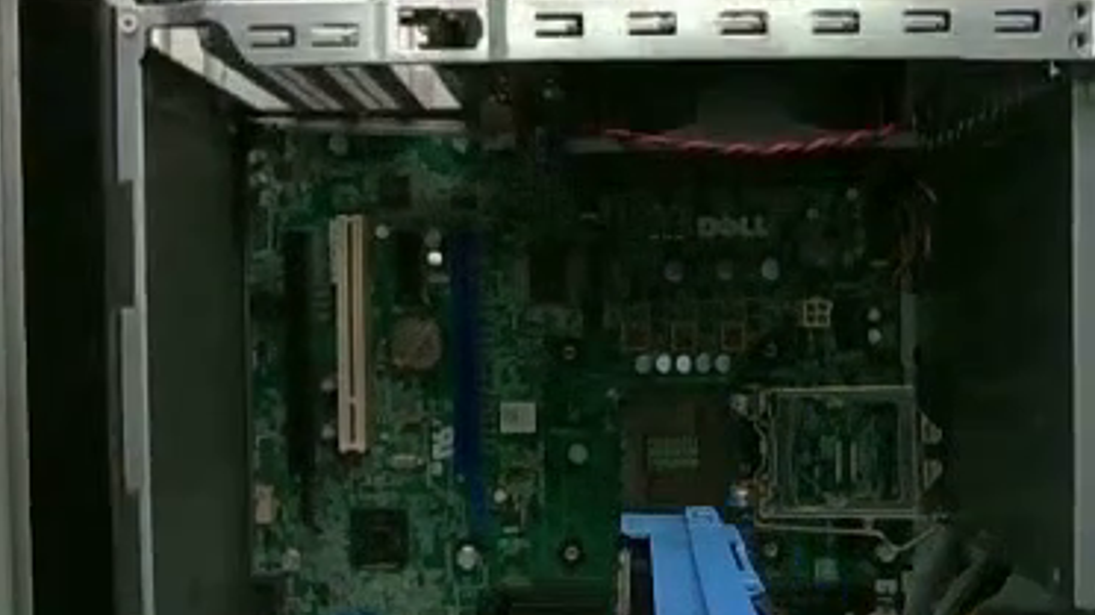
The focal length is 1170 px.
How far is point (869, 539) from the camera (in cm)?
43.6
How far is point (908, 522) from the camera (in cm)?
43.2
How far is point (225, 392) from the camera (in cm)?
39.3
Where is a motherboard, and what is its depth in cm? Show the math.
Position in the image: (516, 345)
Edge pixels: (255, 449), (932, 443)
Apparent span = sqrt((932 - 255)^2 + (449 - 443)^2) = 677 px
Actual span ≈ 24.7 cm
Distance = focal length * actual span / apparent span = 1170 * 24.7 / 677 = 42.7 cm
